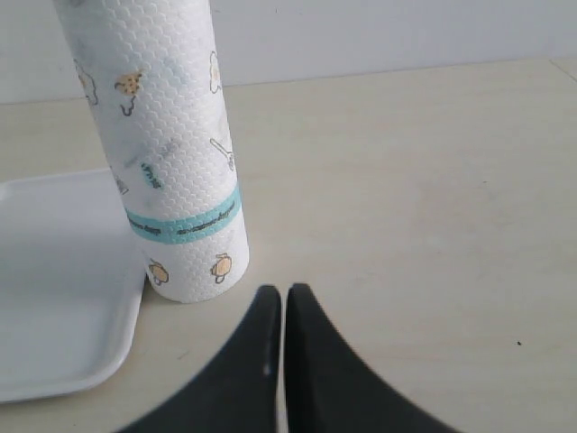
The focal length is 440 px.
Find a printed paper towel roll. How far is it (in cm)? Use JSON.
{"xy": [145, 53], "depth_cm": 23.1}
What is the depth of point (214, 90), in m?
0.27
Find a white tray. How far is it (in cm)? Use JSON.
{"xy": [73, 274], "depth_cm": 37.6}
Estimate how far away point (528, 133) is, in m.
0.48
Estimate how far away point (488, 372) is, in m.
0.27
